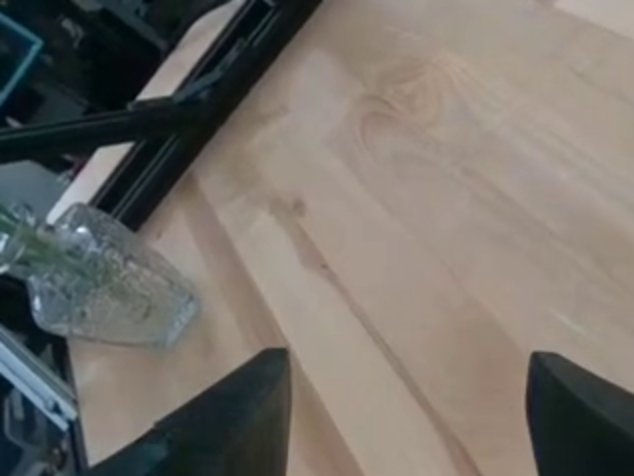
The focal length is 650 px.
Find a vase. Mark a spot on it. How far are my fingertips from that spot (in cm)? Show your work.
Where the fingertips would meet: pixel (415, 371), depth ≈ 10.9 cm
Vase: pixel (113, 297), depth ≈ 40.7 cm
Ahead = object depth - fingertip depth = 40.7 - 10.9 = 29.8 cm
Right of the fingertips ≈ -16.2 cm
Down from the fingertips ≈ 0.4 cm
Total distance = √(ahead² + right² + down²) = √(29.8² + (-16.2)² + 0.4²) = 33.9 cm
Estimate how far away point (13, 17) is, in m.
2.28
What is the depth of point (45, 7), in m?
2.36
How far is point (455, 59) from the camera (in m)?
0.38
